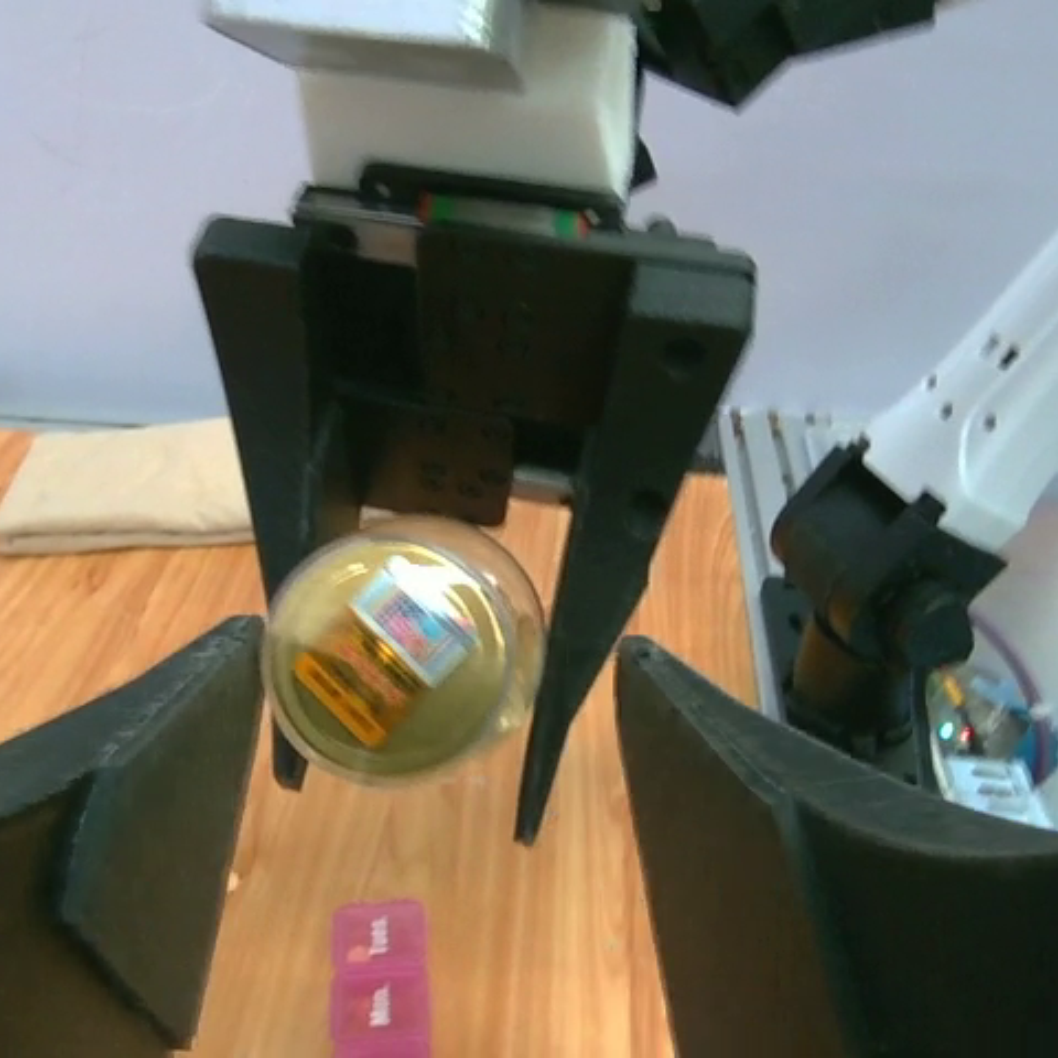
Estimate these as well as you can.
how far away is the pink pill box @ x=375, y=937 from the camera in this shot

~14.0 inches

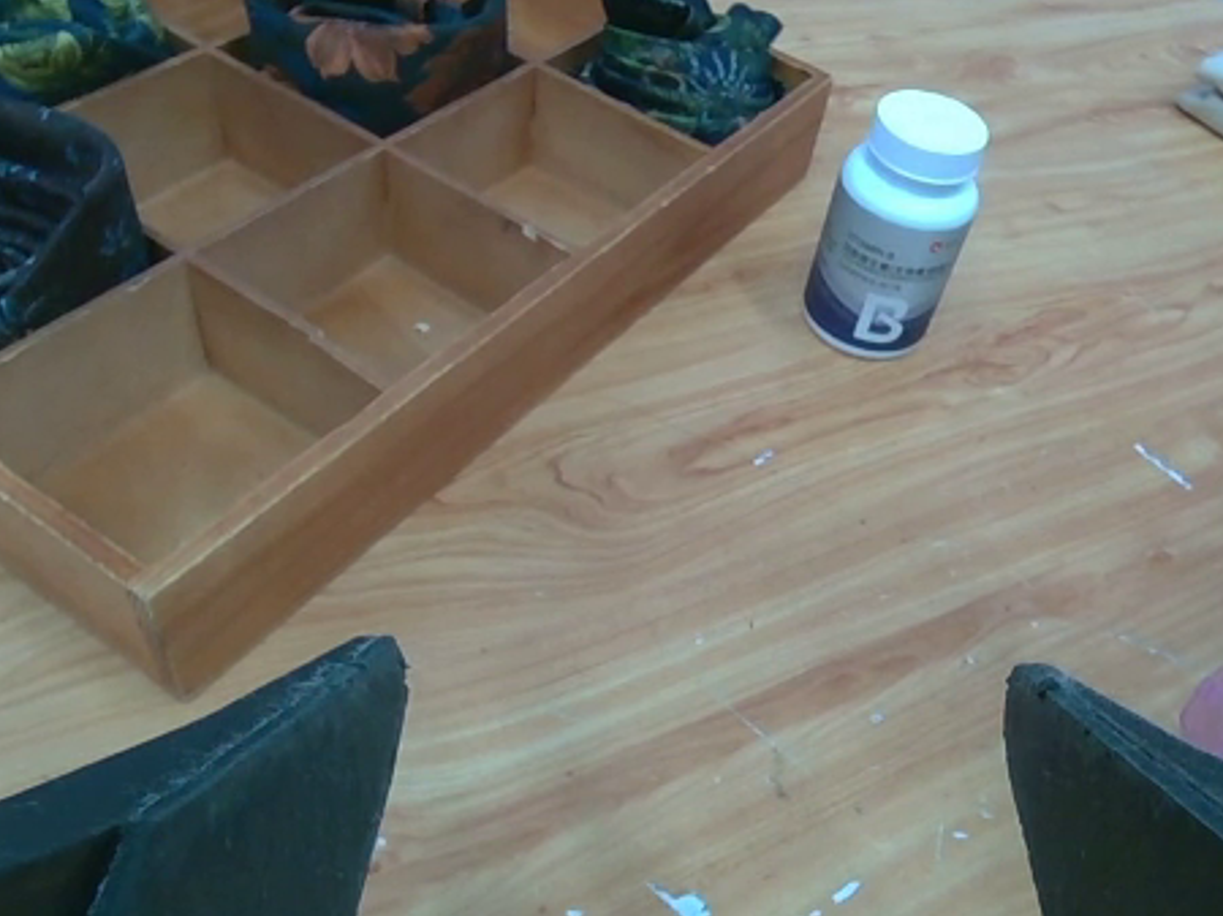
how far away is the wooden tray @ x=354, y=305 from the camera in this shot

~14.7 inches

